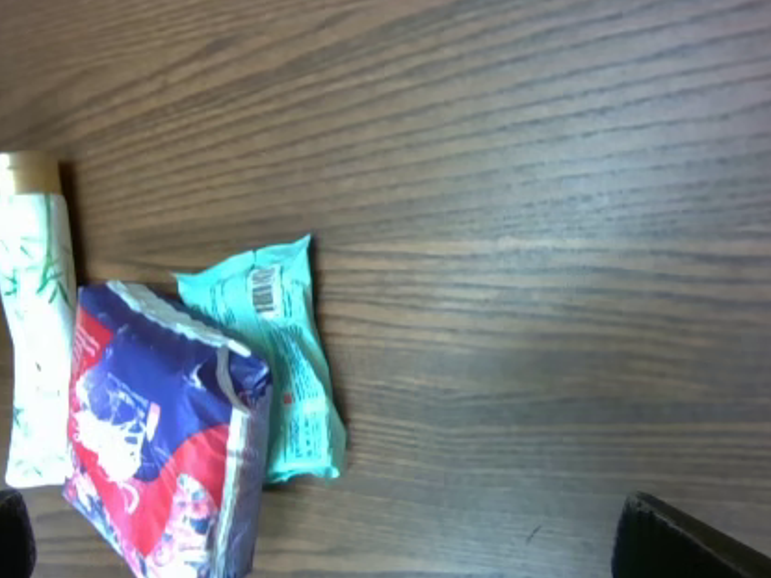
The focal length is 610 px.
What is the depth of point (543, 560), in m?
0.29
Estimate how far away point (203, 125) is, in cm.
34.6
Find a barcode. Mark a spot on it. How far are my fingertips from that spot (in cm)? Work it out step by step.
Where the fingertips would meet: pixel (318, 525), depth ≈ 9.5 cm
Barcode: pixel (264, 277), depth ≈ 30.8 cm
Ahead = object depth − fingertip depth = 30.8 − 9.5 = 21.3 cm
Right of the fingertips ≈ -2.8 cm
Down from the fingertips ≈ -4.8 cm
Total distance = √(ahead² + right² + down²) = √(21.3² + (-2.8)² + (-4.8)²) = 22.0 cm
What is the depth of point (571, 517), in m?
0.28
